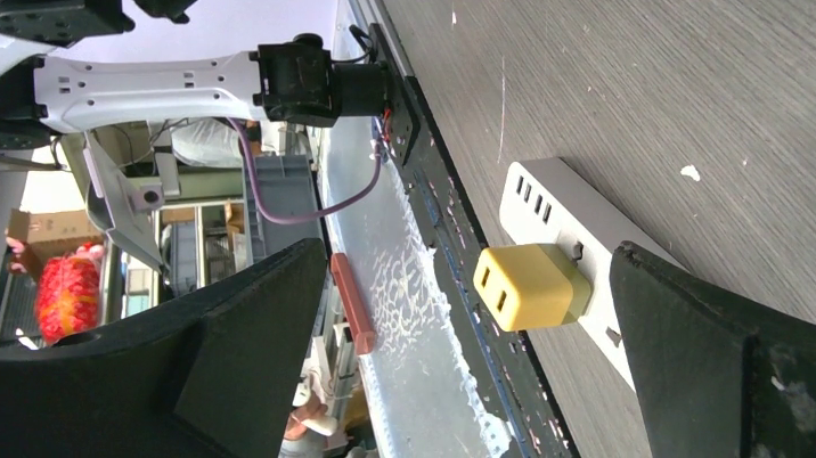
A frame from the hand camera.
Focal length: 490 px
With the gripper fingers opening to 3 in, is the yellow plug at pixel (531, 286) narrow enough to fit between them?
yes

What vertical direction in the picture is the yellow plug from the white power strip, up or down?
down

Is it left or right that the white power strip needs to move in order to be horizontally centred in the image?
left

